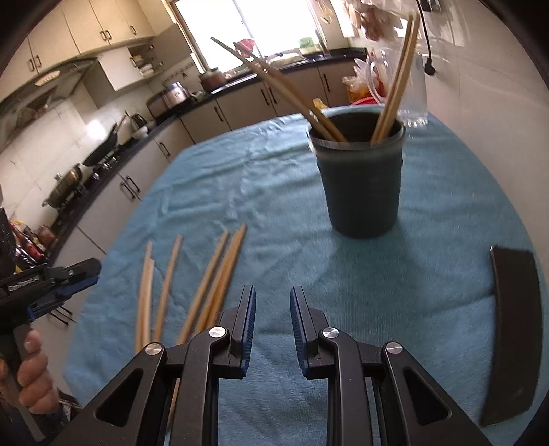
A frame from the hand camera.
Is the distance from the camera to the spot at (302,299) greater than the distance to the dark cylindrical holder at (360,178)? (yes/no)
no

For this image, determine the depth of the spot at (437,155).
22.2 centimeters

How far does the camera sit from the spot at (330,191)?
16.9 centimeters

Estimate the camera's range to the spot at (423,323).
11.9 centimeters

